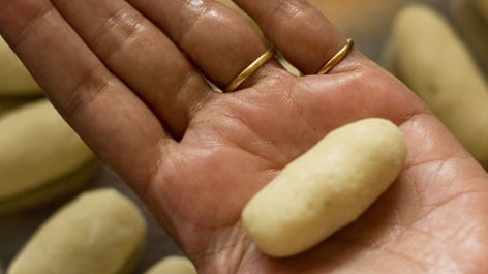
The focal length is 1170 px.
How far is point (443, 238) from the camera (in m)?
0.319
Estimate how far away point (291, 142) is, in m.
0.341
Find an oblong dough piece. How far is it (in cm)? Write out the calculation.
Position in the image: (326, 186)
Edge pixels: (253, 240), (400, 132)
Apparent size = sqrt((400 - 253)^2 + (240 - 132)^2) = 182 px
Physical size ≈ 4.9 cm
Distance = focal length * physical size / apparent size = 1170 * 4.9 / 182 = 31.5 cm
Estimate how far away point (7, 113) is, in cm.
45.4
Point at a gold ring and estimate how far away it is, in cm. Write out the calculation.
Position in the image: (250, 69)
Edge pixels: (224, 91), (273, 50)
Apparent size = sqrt((273 - 224)^2 + (91 - 50)^2) = 64 px
Physical size ≈ 1.9 cm
Distance = focal length * physical size / apparent size = 1170 * 1.9 / 64 = 34.7 cm
